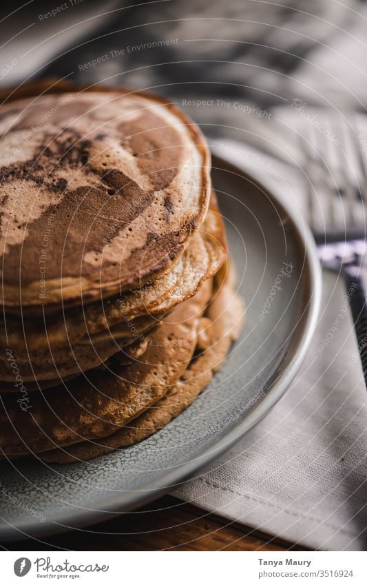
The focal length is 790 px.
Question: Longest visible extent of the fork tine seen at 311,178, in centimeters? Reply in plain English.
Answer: Physically, the fork tine seen at 311,178 is about 5.0 centimeters in length.

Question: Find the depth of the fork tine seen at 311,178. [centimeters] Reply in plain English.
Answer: Along the camera's viewing axis, the fork tine seen at 311,178 is 37.8 centimeters out.

